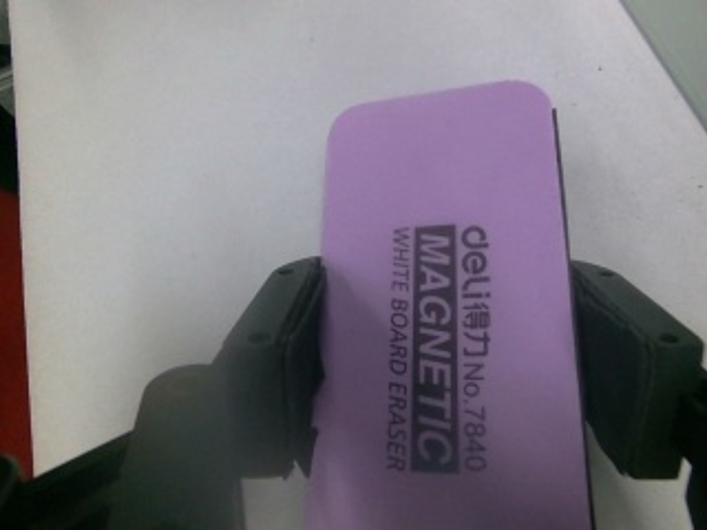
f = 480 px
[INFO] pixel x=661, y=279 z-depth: 0.112 m
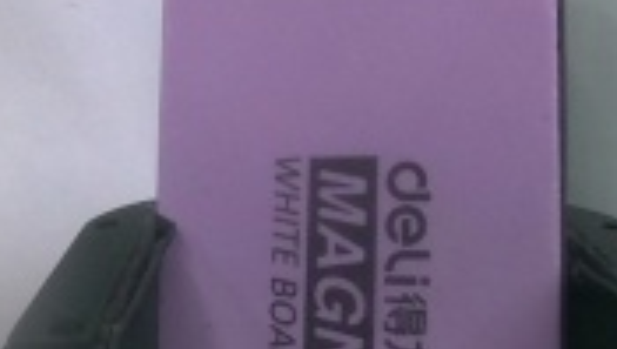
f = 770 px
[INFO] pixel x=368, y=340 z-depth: 0.078 m
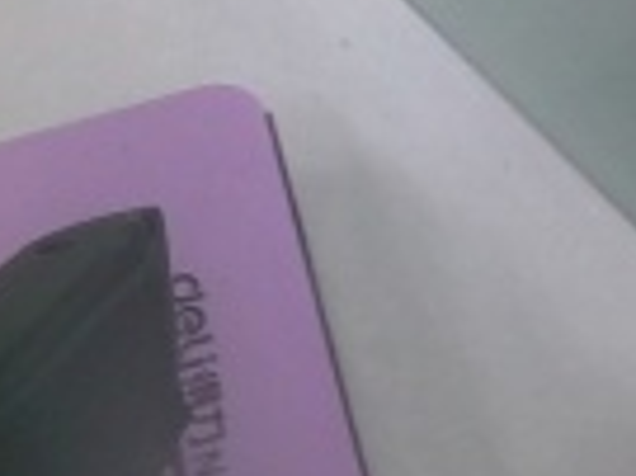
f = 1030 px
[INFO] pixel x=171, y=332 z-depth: 0.099 m
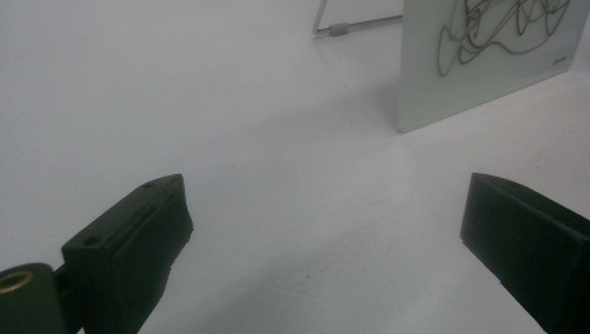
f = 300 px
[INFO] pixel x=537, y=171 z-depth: 0.197 m
